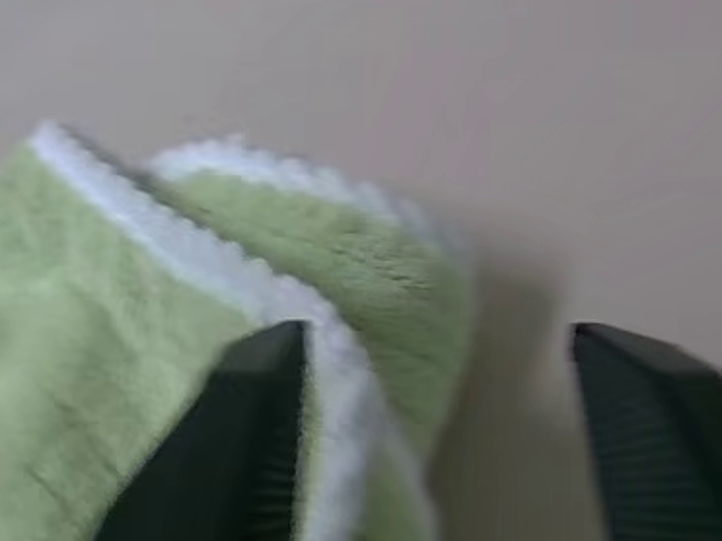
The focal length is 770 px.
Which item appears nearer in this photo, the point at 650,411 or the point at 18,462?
the point at 650,411

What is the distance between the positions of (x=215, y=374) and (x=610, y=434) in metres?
0.046

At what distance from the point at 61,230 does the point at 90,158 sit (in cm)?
2.0

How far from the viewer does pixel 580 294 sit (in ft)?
0.580

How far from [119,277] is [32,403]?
3.3cm

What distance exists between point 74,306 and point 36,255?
2.5 cm

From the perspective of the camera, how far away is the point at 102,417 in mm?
163

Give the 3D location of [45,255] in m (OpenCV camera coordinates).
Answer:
(-0.081, -0.004, 0.195)

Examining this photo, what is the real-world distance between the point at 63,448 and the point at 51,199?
0.231 feet

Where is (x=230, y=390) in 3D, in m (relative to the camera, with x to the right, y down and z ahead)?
(-0.013, 0.012, 0.078)

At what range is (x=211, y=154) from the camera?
0.608ft

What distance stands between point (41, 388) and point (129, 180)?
53 millimetres

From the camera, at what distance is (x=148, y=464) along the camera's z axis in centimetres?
7.0

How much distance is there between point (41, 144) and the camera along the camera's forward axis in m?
0.205

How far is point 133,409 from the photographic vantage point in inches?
6.52

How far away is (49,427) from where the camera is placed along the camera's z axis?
16.1cm

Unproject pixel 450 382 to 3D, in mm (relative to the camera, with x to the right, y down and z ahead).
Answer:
(18, 22, 154)

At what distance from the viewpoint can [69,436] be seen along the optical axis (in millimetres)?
159

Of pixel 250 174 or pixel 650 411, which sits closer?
pixel 650 411

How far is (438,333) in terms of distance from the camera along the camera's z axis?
154 mm
